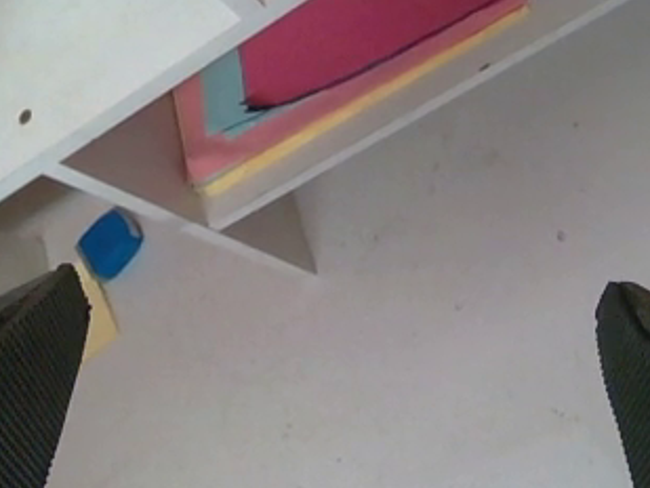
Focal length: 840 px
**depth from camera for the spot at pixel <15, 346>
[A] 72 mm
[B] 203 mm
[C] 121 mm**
C

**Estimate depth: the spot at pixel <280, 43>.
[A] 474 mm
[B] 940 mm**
A

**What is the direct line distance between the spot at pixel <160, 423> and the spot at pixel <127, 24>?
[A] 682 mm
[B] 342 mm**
B

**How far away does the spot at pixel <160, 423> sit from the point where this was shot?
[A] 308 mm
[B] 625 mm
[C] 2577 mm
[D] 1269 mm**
B

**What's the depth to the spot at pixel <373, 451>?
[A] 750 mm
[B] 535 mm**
B

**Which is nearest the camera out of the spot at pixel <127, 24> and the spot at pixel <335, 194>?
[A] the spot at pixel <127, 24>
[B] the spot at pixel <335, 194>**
A

